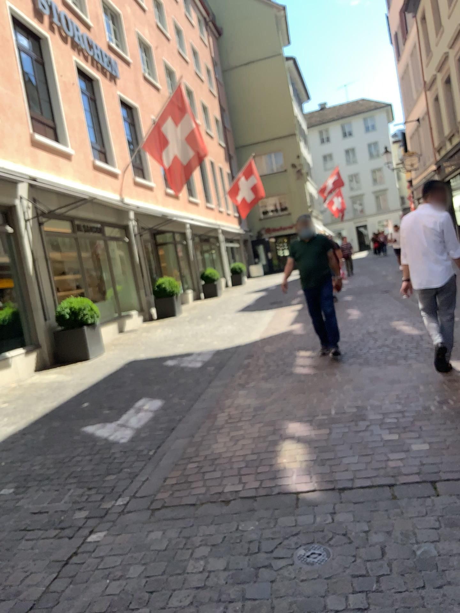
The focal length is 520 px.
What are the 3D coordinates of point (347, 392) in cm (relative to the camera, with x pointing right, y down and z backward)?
(99, 75, -442)

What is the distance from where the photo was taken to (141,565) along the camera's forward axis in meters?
2.38

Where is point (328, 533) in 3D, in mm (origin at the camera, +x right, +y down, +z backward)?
(441, 1039, -2352)

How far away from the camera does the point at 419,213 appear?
4539 mm

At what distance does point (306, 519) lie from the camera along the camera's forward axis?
251cm

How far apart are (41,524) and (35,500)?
0.38m

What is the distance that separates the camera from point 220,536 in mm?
2504

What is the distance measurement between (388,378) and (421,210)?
4.91 feet

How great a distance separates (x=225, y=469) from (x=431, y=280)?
2450 millimetres

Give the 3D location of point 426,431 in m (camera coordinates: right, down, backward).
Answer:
(1.26, 0.81, -3.34)

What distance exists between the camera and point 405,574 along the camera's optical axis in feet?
6.52

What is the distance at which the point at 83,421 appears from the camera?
498 centimetres

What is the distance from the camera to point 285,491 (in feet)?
9.41

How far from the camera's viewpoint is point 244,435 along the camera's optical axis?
3.87 meters

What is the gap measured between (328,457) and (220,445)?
888 mm

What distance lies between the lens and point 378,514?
2.44 m

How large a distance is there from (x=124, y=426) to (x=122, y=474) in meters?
1.12
